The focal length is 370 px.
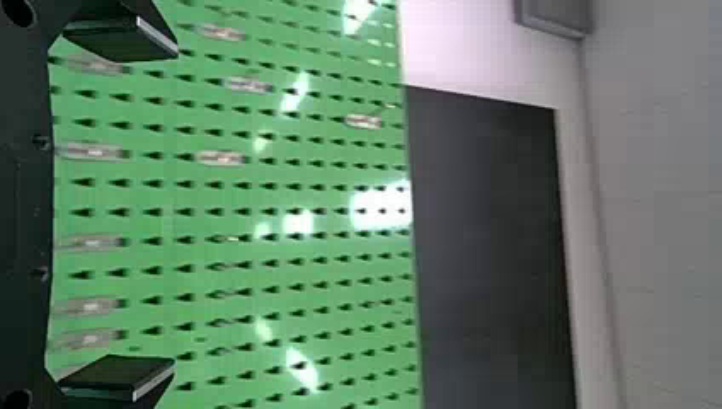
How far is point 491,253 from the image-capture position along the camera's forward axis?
102.1 centimetres

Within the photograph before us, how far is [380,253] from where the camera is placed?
2.641ft

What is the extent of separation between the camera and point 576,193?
125.3 cm

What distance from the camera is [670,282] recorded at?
3.636ft

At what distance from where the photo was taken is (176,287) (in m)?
0.63

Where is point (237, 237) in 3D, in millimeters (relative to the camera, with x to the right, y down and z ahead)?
(-230, 58, 690)

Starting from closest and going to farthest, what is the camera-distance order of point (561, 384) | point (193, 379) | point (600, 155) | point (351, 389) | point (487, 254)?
1. point (193, 379)
2. point (351, 389)
3. point (487, 254)
4. point (561, 384)
5. point (600, 155)

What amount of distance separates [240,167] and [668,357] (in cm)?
134.8

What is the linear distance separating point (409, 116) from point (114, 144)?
2.136ft

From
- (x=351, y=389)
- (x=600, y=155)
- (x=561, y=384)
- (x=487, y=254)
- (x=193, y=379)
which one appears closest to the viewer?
(x=193, y=379)

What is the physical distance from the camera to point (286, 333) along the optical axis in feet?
2.30

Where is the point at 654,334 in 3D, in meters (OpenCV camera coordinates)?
(0.925, 0.401, 1.142)

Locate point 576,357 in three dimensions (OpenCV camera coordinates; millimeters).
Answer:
(690, 478, 1162)

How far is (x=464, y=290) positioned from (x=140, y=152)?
2.636 feet

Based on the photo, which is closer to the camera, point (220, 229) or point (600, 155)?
point (220, 229)

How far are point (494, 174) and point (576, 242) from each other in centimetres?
43.5

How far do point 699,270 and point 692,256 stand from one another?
40 millimetres

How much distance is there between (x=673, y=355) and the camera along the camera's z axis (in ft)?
3.61

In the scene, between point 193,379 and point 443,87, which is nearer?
point 193,379

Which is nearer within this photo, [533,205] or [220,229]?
[220,229]

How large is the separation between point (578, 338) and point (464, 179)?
2.201ft

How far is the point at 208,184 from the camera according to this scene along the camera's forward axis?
2.209 ft

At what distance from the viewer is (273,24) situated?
2.495 ft
